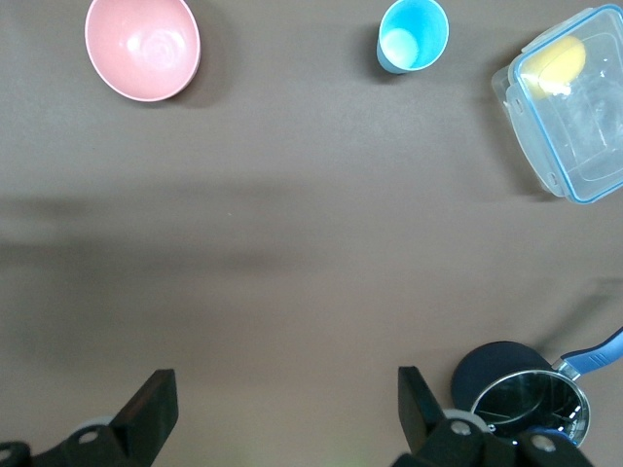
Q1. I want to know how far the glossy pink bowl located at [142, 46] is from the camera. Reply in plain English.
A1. The camera sees the glossy pink bowl located at [142, 46] at a depth of 47.7 centimetres.

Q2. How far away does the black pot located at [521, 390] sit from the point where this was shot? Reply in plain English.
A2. The distance between the lens and the black pot located at [521, 390] is 57.2 centimetres.

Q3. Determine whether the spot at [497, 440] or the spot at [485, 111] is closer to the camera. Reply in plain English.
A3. When the spot at [497, 440] and the spot at [485, 111] are compared by distance to the camera, the closer is the spot at [497, 440].

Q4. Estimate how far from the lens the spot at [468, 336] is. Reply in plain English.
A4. In camera coordinates, the spot at [468, 336] has a depth of 58.5 centimetres.

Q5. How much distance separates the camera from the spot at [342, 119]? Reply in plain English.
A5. The camera is separated from the spot at [342, 119] by 51.0 centimetres.

